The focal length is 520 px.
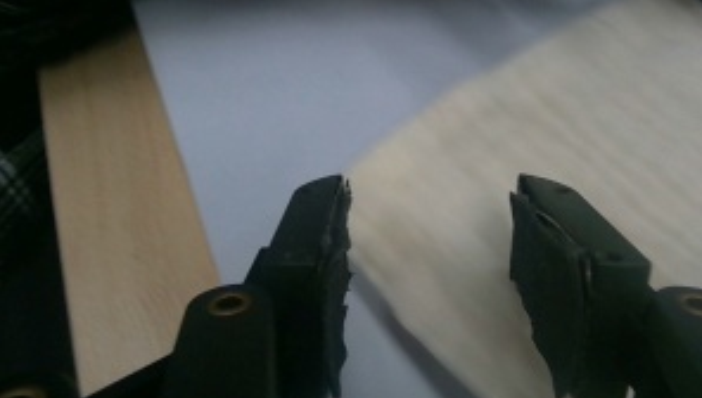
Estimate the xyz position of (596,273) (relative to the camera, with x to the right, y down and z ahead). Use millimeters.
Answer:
(33, 10, 68)

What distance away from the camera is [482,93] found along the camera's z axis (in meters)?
0.151

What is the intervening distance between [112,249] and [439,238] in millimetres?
103

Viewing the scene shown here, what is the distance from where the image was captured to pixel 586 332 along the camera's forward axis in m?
0.070

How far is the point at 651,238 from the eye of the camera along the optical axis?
103 millimetres

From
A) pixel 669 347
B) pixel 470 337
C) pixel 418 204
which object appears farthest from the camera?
pixel 418 204

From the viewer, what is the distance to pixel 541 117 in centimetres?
13.6

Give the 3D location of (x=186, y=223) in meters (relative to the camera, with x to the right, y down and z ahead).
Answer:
(-0.050, 0.007, 0.160)

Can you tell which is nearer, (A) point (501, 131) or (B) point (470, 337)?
(B) point (470, 337)

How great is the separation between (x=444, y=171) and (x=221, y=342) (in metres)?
0.083

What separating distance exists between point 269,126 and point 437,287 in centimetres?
7.8

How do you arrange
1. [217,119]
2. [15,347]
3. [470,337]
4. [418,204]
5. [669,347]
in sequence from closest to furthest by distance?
[669,347]
[470,337]
[418,204]
[217,119]
[15,347]

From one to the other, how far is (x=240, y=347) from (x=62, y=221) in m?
0.137

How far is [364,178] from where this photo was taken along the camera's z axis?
13.6 cm

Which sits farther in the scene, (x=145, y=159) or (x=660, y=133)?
(x=145, y=159)

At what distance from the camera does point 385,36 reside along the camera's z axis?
0.169 meters

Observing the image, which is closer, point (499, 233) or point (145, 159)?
point (499, 233)

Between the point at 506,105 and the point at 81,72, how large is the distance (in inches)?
6.36

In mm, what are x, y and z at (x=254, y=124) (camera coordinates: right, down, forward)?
(-29, -23, 160)

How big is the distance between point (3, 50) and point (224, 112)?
0.113m

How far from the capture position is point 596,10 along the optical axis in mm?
157

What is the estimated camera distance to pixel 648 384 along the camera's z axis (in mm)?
65

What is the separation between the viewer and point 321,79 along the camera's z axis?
0.165 m
